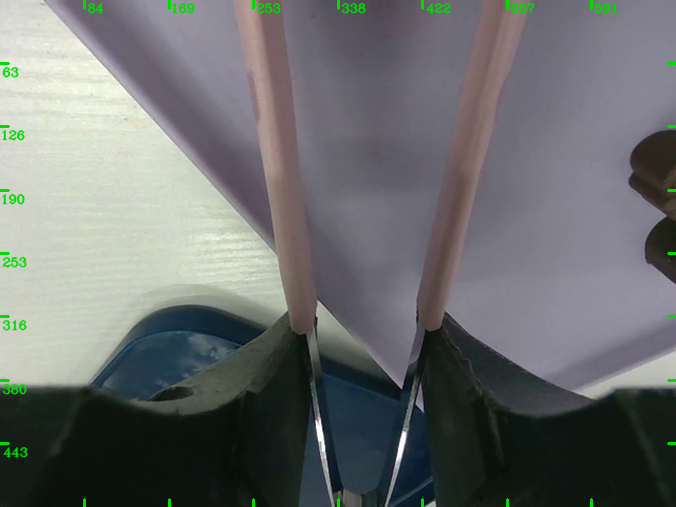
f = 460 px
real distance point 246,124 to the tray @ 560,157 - 3.6 inches
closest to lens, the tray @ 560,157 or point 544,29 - point 544,29
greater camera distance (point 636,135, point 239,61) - point 636,135
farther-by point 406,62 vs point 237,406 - 1.8 inches
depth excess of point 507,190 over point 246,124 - 0.8 inches
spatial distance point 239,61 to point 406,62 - 1.5 inches
